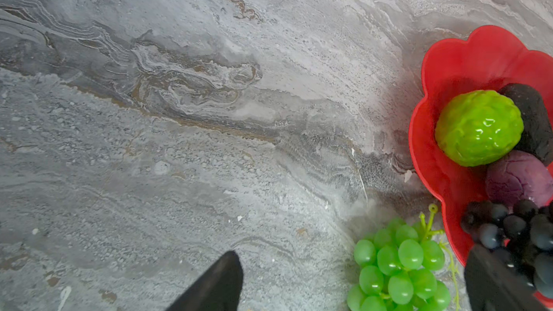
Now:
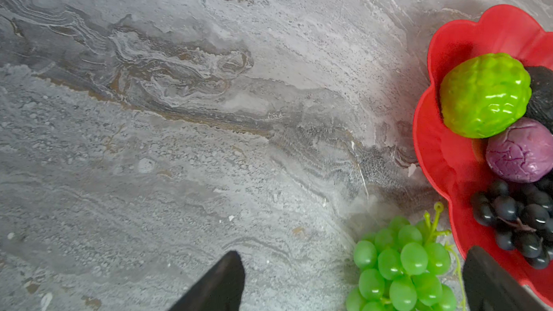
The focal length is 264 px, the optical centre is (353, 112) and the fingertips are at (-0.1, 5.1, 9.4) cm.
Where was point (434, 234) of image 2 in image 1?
[429, 233]
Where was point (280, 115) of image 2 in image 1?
[286, 123]
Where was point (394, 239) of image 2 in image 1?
[391, 238]
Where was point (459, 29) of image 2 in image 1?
[449, 47]
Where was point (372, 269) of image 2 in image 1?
[372, 266]
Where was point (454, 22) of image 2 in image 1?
[445, 40]
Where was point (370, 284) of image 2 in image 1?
[370, 279]
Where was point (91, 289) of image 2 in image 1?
[107, 283]
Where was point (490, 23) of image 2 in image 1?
[478, 42]
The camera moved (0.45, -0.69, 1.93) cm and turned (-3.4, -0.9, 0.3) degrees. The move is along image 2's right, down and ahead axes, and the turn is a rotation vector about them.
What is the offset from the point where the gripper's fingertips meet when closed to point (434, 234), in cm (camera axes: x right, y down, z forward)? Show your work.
Same point in image 1: (429, 233)
Lens distortion: small
With the camera's turn undone = (429, 233) rotated by (3.4, 0.9, -0.3) degrees = (432, 215)
Disparity in y = 215 - 234 = -19 px
Pixels from centre = 215 - 112 = 103 px
Depth = (focal length * move down - pixels from centre * move ahead) / disparity = (264 * (-0.69) - 103 * 1.93) / (-19) = (-182.16 - 198.79) / (-19) = -380.95 / (-19) = 20.1 cm
Right of the camera: about 6.1 cm
Down from the camera: about 8.7 cm
From the fingertips = (right, down, depth) - fingertips = (6.1, 8.7, 20.1) - (-0.1, 5.1, 9.4) = (6.2, 3.6, 10.7) cm
Is that point where the fingertips would close? no
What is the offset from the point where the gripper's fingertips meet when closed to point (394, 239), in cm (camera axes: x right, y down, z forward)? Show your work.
Same point in image 1: (391, 238)
Lens distortion: small
With the camera's turn undone = (391, 238) rotated by (3.4, 0.9, -0.3) degrees = (395, 219)
Disparity in y = 219 - 239 = -20 px
Pixels from centre = 219 - 112 = 107 px
Depth = (focal length * move down - pixels from centre * move ahead) / disparity = (264 * (-0.69) - 107 * 1.93) / (-20) = (-182.16 - 206.51) / (-20) = -388.67 / (-20) = 19.4 cm
Right of the camera: about 3.0 cm
Down from the camera: about 8.7 cm
From the fingertips = (right, down, depth) - fingertips = (3.0, 8.7, 19.4) - (-0.1, 5.1, 9.4) = (3.1, 3.6, 10.0) cm
Is that point where the fingertips would close? no
